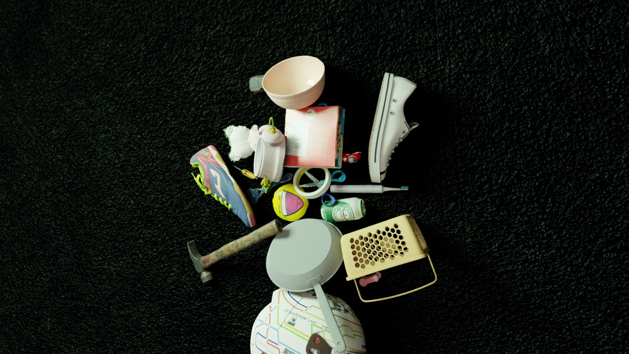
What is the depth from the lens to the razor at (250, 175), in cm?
116.7
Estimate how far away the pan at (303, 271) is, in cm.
102.0
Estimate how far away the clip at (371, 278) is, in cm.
110.6
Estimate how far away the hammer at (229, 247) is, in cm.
116.9
